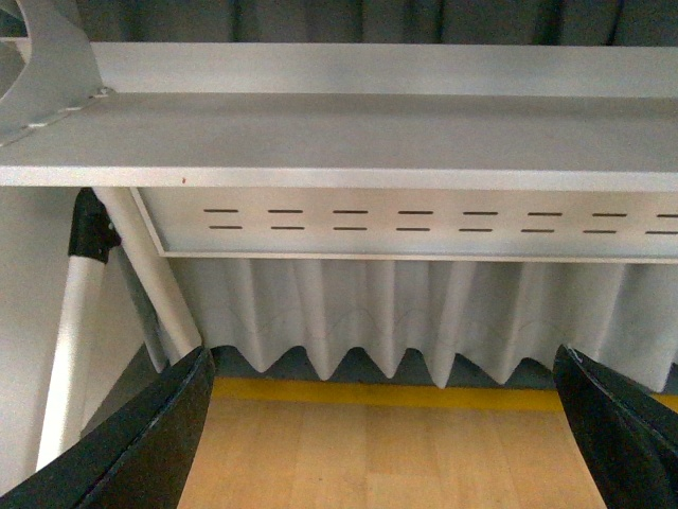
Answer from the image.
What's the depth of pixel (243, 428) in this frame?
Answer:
77.8 centimetres
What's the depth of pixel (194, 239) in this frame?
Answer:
60.8 centimetres
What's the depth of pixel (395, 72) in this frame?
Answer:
49.9 centimetres
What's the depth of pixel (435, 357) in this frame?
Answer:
73.5 centimetres
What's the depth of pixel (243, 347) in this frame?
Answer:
76.6 centimetres
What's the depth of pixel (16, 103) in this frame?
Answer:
40.8 centimetres
